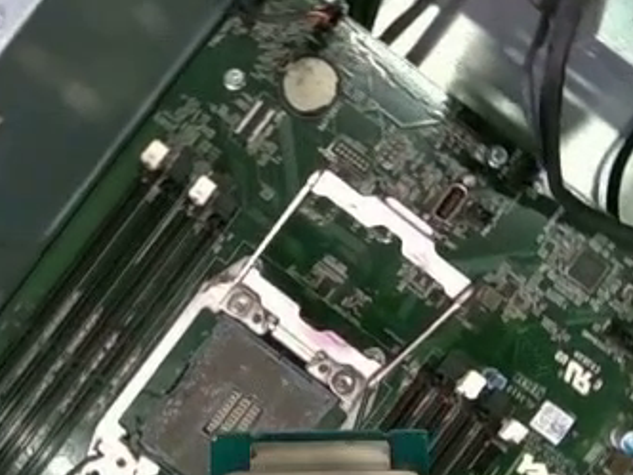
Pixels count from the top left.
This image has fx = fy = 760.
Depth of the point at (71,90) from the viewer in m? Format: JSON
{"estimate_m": 0.197}
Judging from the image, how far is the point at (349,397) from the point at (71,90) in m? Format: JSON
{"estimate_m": 0.143}
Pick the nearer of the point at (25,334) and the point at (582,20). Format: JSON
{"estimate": "point at (582,20)"}
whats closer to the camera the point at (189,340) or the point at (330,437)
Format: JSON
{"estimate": "point at (330,437)"}
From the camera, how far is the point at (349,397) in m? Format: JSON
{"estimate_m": 0.271}
